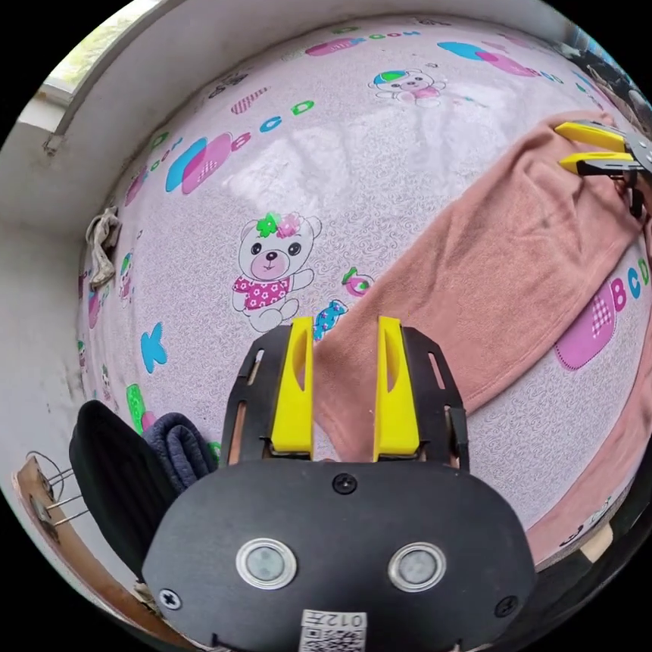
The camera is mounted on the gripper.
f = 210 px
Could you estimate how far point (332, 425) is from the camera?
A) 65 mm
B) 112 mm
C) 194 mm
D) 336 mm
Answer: C) 194 mm
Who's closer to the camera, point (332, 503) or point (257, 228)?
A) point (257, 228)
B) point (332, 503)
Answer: B) point (332, 503)
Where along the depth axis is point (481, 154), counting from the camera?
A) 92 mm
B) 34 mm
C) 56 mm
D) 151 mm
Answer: D) 151 mm
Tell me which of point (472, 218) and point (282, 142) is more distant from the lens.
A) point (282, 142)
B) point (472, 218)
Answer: A) point (282, 142)
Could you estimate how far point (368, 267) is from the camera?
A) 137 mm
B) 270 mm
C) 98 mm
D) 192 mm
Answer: D) 192 mm
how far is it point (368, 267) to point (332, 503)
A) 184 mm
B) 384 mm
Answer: A) 184 mm
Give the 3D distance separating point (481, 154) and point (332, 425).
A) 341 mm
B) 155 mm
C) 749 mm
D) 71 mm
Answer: A) 341 mm
